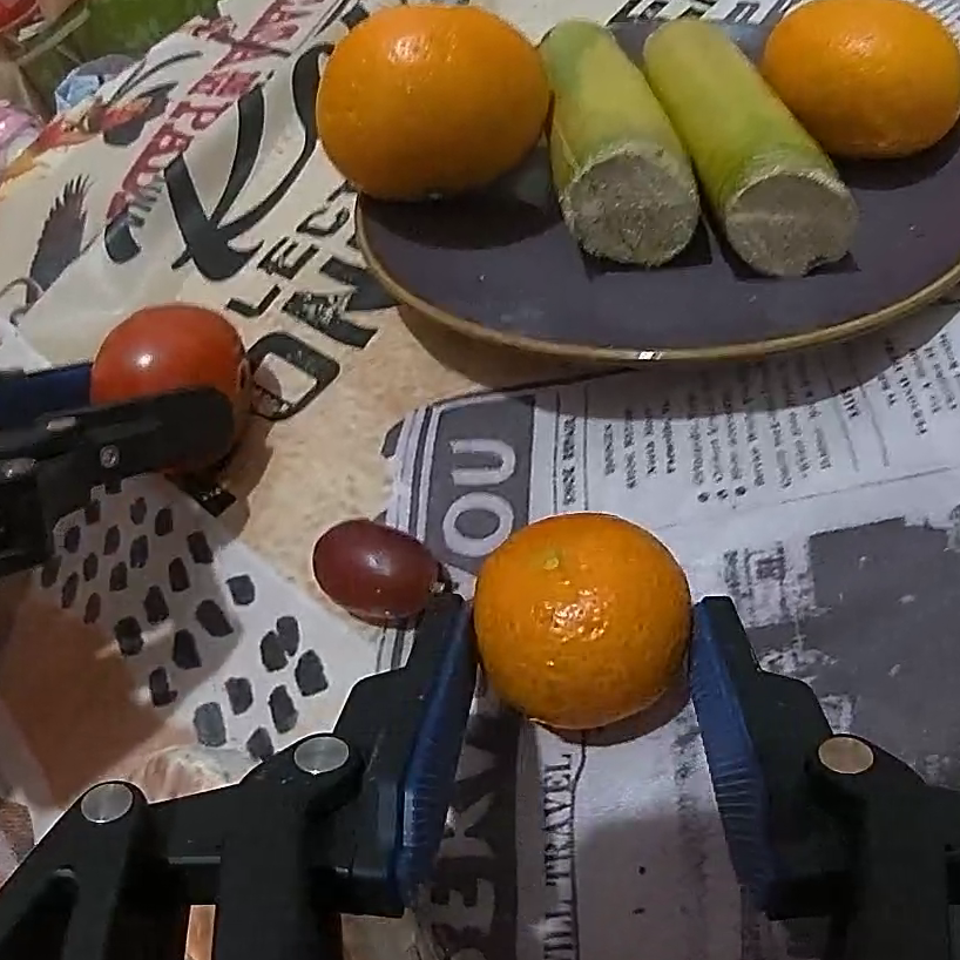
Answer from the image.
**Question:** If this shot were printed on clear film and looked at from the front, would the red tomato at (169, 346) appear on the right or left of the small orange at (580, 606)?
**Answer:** left

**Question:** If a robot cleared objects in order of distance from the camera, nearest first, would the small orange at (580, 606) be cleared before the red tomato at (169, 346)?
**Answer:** yes

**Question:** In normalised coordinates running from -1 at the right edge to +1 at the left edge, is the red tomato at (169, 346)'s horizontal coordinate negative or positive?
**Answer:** positive

